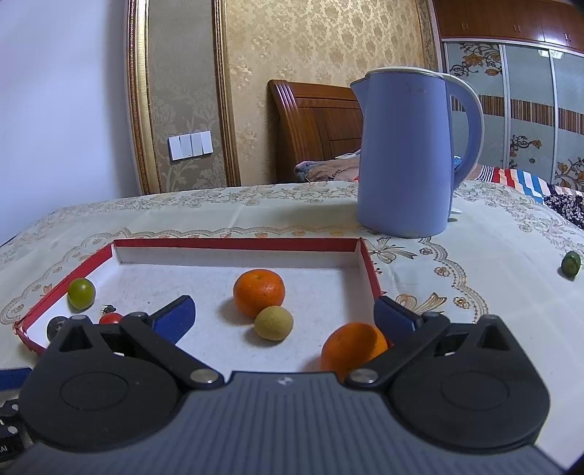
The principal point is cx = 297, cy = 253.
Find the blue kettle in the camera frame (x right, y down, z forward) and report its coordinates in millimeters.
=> (162, -73, 327)
